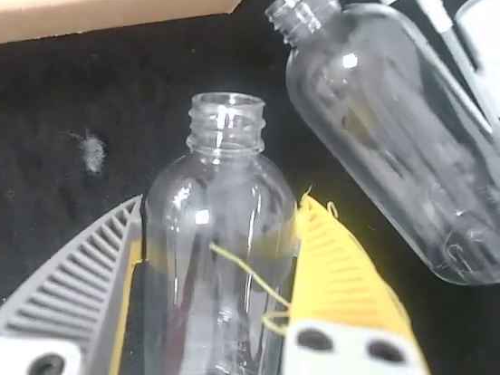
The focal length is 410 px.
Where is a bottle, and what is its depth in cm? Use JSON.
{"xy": [223, 196], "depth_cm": 11.1}
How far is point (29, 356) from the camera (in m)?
0.070
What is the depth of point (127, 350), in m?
0.171
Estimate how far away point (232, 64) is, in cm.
15.3
